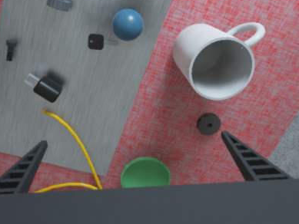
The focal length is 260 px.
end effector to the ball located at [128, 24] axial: 20.3 centimeters
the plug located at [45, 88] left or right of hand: Left
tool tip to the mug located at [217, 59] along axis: 24.7 centimeters
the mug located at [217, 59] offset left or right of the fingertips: 13.6 centimeters to the right
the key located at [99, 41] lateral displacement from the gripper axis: 4.4 centimeters to the left
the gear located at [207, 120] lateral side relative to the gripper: Right
